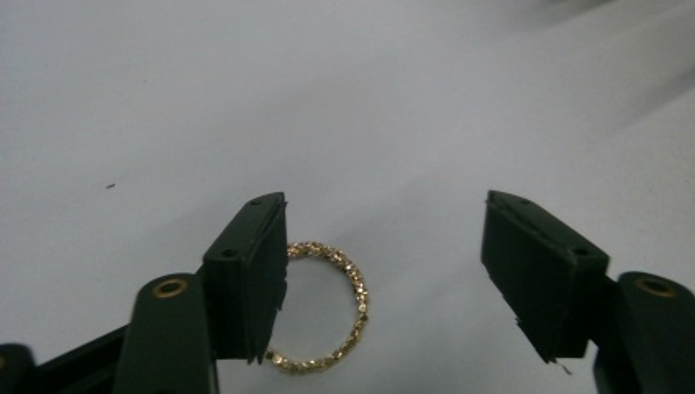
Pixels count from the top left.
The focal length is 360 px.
(1) What depth would a depth sensor at the camera report for the point at x=290, y=247, in centimetres? Reply in plain English.
Solution: It's roughly 13cm from the lens.
(2) Compute the depth of the point at x=36, y=238 in camera coordinates. Report lengths in centimetres. Reply in plain English.
Solution: It's roughly 13cm from the lens.
(3) For this photo, is the point at x=486, y=322 or the point at x=118, y=334 closer to the camera? Reply in plain English.
Solution: The point at x=118, y=334 is in front.
(4) Estimate the camera's range to the point at x=599, y=263. Report lengths in centimetres. Reply in plain English.
Solution: The camera is 6cm from the point at x=599, y=263.
(5) From the viewpoint of this shot, is the point at x=212, y=123 under 10cm away? (yes/no)
Solution: No.
(6) how far away is the point at x=74, y=38 from the camera in this shot
Report lengths in centimetres. Reply in plain English.
Solution: About 18cm.
